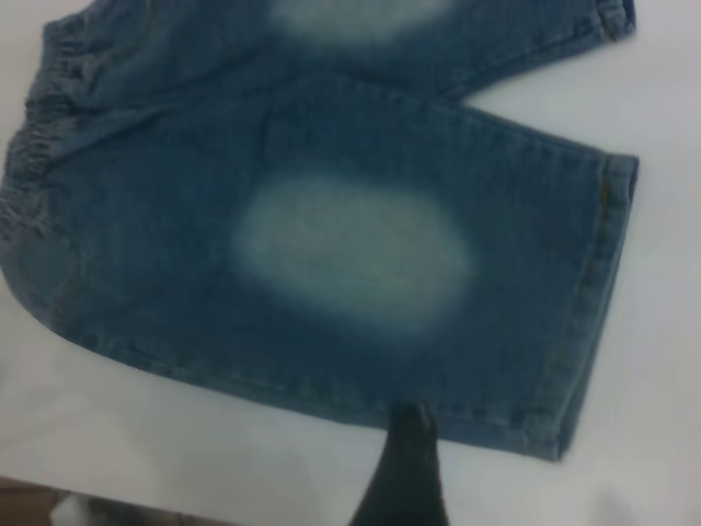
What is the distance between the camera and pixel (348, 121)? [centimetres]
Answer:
Depth: 47.5 cm.
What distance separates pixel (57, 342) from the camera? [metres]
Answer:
Depth: 0.532 m.
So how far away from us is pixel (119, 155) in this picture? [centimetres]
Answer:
Depth: 54.1 cm.
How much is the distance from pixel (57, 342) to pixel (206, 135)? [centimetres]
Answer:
Approximately 20.2 cm.
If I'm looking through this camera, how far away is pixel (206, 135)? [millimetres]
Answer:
Roughly 514 mm from the viewpoint.
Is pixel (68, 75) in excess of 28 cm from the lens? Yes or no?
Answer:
yes
